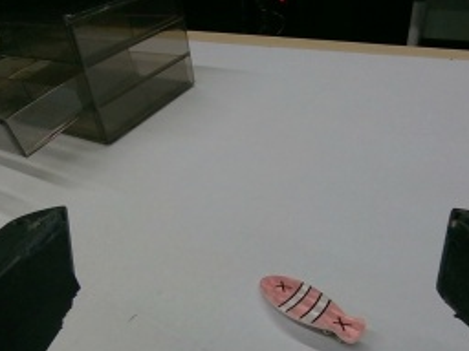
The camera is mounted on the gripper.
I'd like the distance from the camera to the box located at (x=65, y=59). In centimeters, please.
30.2
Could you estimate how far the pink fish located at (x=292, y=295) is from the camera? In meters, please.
0.190
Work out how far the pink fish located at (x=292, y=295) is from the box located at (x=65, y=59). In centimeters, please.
24.3
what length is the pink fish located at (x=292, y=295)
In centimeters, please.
5.4
